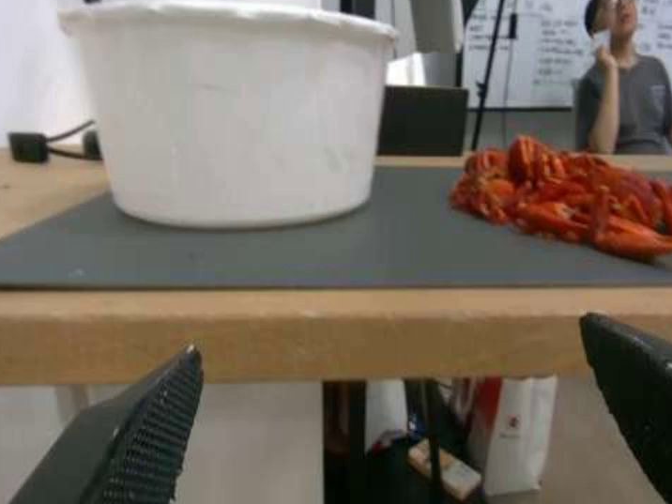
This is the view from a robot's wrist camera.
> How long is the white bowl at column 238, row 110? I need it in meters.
0.170 meters
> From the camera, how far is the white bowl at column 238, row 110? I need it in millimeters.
238 millimeters
